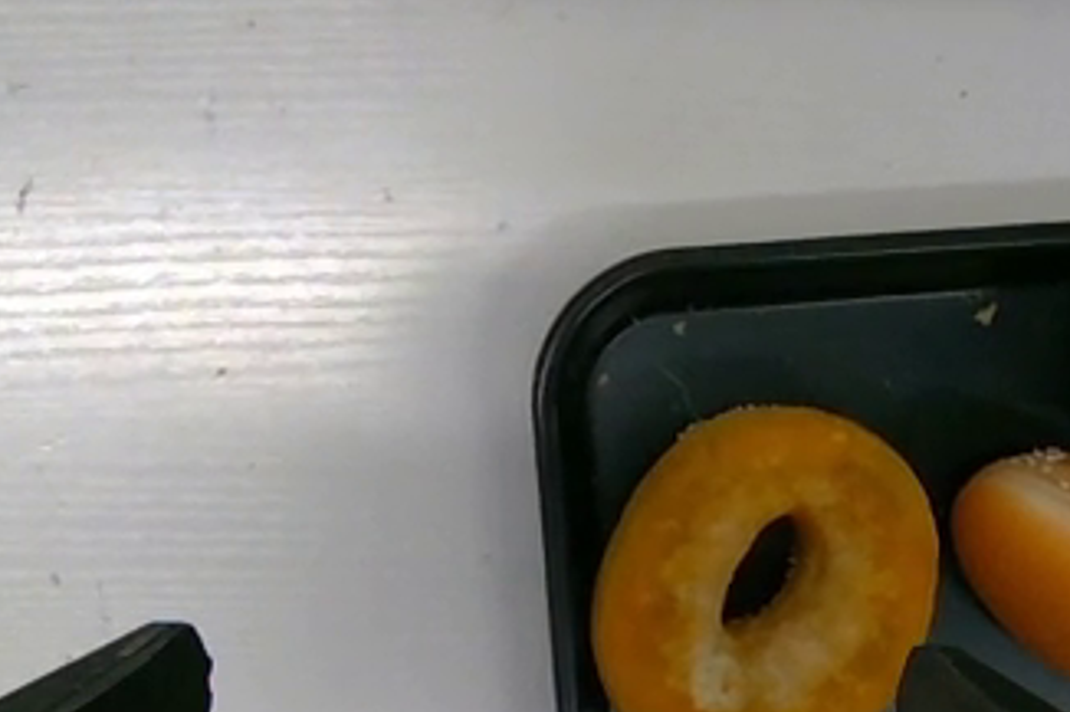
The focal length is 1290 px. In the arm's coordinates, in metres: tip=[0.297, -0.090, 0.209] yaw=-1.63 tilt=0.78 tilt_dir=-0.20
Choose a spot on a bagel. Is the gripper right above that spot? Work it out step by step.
Bagel: pixel (740, 700)
Where the gripper would land: (474, 496)
Error right in the picture: about 0.064 m
Error up in the picture: about -0.048 m
Picture right, in the arm's axes = (cos(yaw), sin(yaw)) = (cos(-1.63), sin(-1.63)) = (-0.059, -0.998)
Picture up, in the arm's axes = (-sin(yaw), cos(yaw)) = (0.998, -0.059)
Move = error right * picture right + error up * picture up = 0.064 * (-0.059, -0.998) + (-0.048) * (0.998, -0.059) = (-0.052, -0.061) m
Goal = tip + move = (0.297, -0.090) + (-0.052, -0.061) = (0.245, -0.151) m
Length of the move = sqrt((-0.052)^2 + (-0.061)^2) = 0.080 m
Lined up (within 0.02 m)? 0.080 >= 0.02, so no
